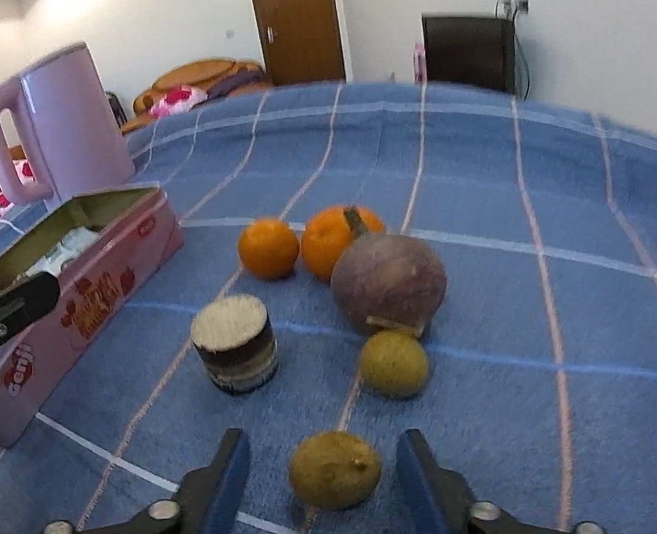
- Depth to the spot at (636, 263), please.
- 0.190 meters.
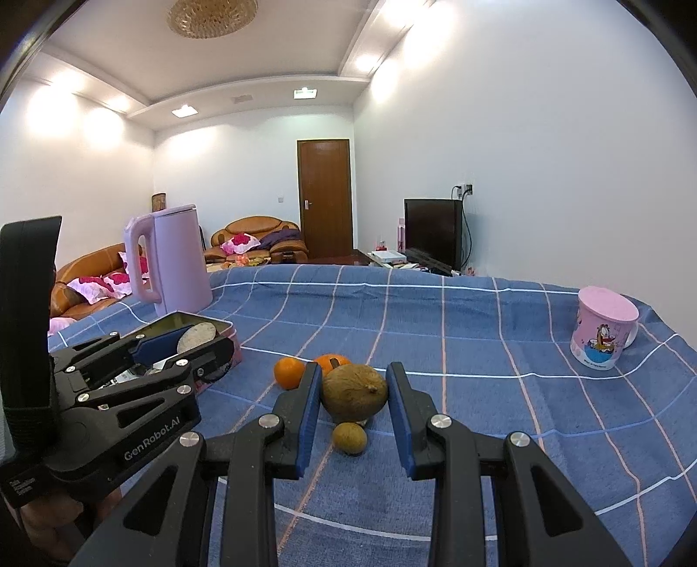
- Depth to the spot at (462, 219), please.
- 1.572 meters.
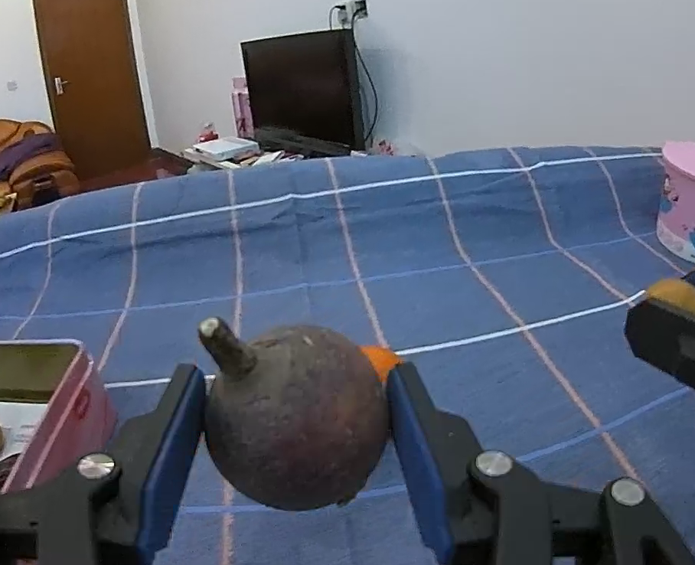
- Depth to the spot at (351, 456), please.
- 0.101 meters.
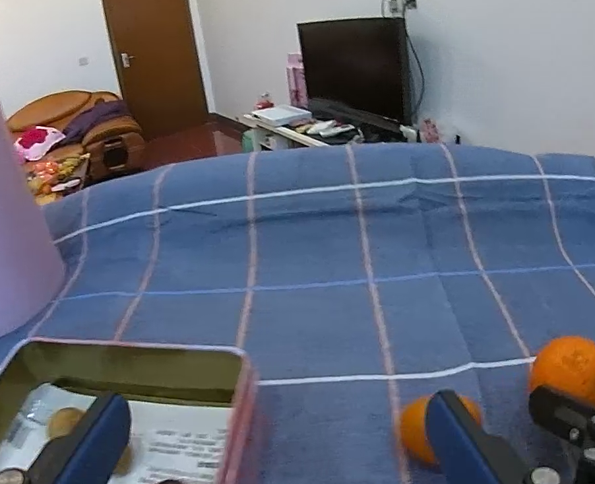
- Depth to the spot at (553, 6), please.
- 0.873 meters.
